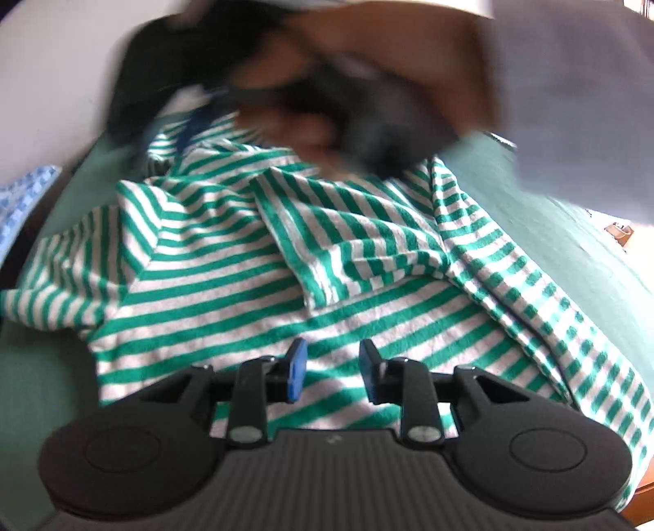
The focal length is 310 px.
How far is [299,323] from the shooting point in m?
0.195

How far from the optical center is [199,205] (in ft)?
0.865

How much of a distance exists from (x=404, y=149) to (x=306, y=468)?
111 millimetres

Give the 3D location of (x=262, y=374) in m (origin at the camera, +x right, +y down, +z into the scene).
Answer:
(-0.023, 0.031, 0.090)

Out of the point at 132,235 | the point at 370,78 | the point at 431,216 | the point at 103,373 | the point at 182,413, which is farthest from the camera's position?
the point at 431,216

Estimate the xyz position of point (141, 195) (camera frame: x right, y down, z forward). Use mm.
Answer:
(-178, -73, 234)

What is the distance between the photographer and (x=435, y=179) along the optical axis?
301mm

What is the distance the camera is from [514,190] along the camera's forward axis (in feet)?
1.217

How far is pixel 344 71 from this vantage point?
95 millimetres

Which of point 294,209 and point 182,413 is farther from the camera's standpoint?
point 294,209

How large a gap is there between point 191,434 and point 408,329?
164 millimetres

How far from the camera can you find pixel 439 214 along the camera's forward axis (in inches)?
10.91

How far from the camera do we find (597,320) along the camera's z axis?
0.702 feet

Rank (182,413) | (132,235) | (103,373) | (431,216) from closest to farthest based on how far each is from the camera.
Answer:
1. (182,413)
2. (103,373)
3. (132,235)
4. (431,216)

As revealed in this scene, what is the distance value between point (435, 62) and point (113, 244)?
0.281 m

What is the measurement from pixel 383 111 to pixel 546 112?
64mm

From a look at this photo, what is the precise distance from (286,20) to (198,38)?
41mm

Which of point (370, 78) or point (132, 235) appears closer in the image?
point (370, 78)

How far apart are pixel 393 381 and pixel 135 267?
8.06 inches

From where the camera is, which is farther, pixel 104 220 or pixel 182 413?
pixel 104 220

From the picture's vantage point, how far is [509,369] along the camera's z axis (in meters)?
0.179

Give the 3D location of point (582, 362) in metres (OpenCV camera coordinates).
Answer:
(0.188, 0.067, 0.171)

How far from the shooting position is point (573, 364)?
17.0 centimetres
